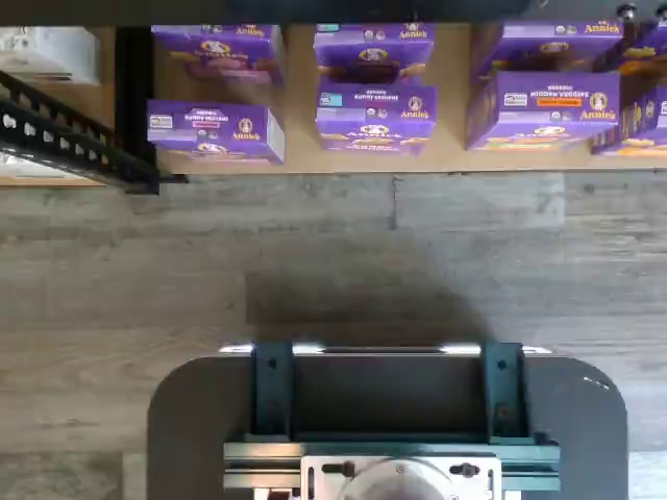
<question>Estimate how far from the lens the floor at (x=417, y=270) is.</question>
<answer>1.031 m</answer>
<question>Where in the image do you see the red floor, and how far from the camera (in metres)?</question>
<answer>The camera can't see the red floor from here.</answer>
